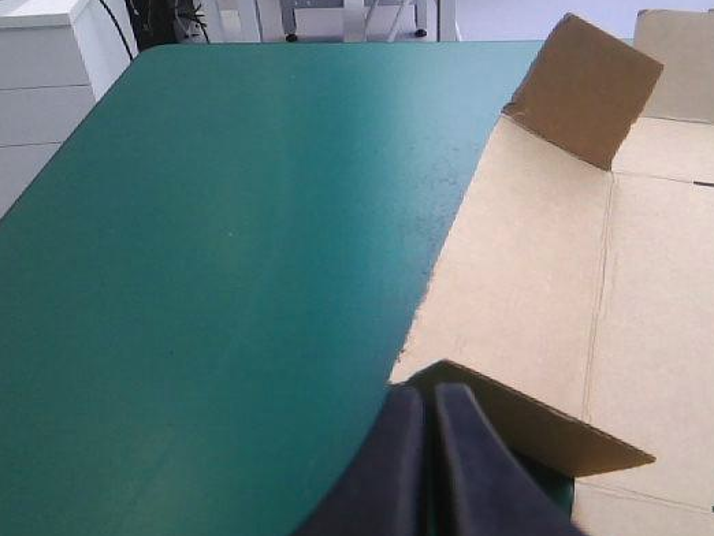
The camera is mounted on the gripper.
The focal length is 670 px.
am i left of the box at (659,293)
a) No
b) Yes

b

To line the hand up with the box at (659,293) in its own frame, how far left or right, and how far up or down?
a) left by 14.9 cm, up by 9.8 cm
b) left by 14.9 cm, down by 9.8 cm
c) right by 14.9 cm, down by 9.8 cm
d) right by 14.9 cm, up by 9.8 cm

c

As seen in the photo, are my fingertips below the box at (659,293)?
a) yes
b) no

a

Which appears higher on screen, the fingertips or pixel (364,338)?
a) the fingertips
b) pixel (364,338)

b

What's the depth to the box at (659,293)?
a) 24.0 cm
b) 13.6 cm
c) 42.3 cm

c

